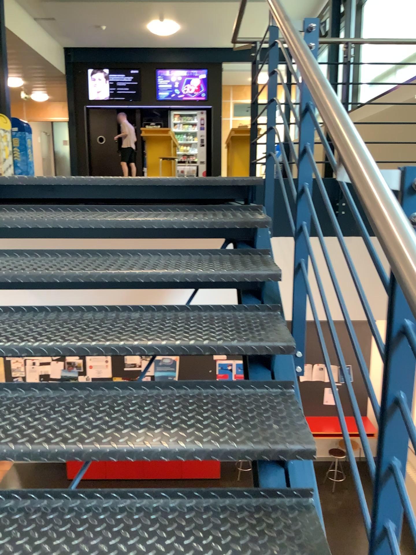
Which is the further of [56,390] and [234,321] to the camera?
[234,321]

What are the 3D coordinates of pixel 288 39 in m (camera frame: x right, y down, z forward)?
(0.22, -0.62, 1.23)

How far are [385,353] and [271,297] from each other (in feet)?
3.14

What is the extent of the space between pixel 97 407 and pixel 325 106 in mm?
1027

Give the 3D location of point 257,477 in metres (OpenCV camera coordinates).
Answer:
(0.14, 0.57, 1.29)

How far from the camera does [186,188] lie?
2.32 m

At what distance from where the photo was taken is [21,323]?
5.26ft

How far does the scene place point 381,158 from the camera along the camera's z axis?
341 centimetres

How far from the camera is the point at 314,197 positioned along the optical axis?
1565mm

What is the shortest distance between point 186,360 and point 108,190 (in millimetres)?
971

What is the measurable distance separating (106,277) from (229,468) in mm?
829

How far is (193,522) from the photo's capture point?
1.14m

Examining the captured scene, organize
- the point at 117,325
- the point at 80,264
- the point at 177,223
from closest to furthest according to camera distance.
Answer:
the point at 117,325
the point at 80,264
the point at 177,223

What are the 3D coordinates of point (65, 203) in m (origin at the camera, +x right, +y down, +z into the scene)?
(-0.69, -0.33, 2.25)

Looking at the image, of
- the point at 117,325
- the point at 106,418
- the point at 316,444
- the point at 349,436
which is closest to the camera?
the point at 349,436

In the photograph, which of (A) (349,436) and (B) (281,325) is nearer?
(A) (349,436)

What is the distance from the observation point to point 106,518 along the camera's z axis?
1153 millimetres

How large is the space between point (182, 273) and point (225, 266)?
17 centimetres

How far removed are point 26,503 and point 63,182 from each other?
1510 millimetres

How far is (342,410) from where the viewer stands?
1.18m

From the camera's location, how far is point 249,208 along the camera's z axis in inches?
87.6

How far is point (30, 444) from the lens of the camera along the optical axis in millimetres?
1196
